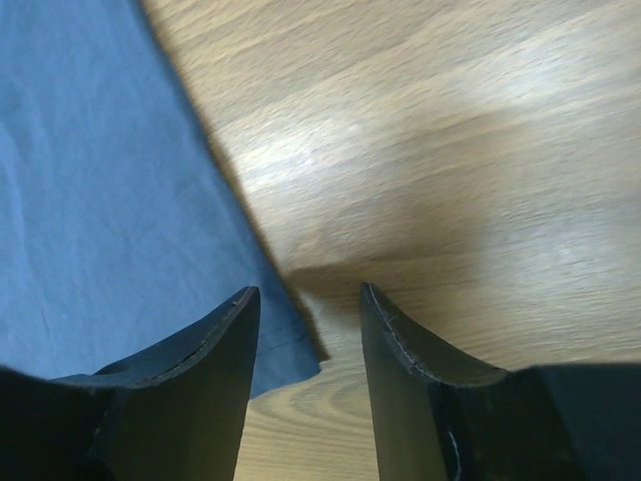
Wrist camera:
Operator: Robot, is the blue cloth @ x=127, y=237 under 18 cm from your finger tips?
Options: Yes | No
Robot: Yes
